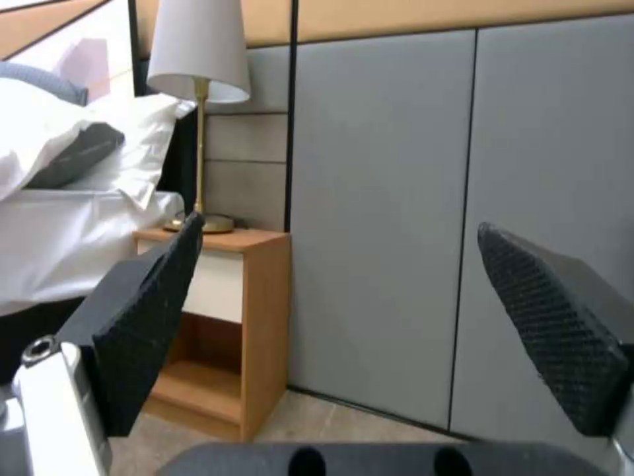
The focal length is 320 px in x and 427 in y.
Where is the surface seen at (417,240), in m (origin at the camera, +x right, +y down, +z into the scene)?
(0.286, 0.002, 0.943)

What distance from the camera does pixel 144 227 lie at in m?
0.958

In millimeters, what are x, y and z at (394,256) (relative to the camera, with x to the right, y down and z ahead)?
(225, 38, 969)

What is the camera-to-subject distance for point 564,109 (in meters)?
0.795

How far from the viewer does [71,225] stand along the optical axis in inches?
31.08

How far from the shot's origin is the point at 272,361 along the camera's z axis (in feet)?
3.280

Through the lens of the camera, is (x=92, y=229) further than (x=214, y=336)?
No

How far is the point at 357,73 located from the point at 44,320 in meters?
0.946

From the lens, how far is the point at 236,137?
111.0 centimetres

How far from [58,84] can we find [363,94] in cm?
113.9

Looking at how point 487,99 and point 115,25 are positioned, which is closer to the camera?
point 487,99

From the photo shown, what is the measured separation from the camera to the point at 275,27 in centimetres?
104.6

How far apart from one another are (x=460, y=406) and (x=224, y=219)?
829 mm

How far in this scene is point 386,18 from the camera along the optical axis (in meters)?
0.929

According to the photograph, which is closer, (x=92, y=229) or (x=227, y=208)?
(x=92, y=229)

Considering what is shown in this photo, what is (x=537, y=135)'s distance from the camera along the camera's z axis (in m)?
0.818

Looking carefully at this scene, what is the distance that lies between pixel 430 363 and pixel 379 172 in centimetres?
45.1

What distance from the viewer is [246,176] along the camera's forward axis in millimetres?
1111

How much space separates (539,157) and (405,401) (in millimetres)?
631

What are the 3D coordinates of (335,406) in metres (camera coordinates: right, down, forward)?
(0.051, 0.408, 1.060)

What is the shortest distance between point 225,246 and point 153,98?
0.583m
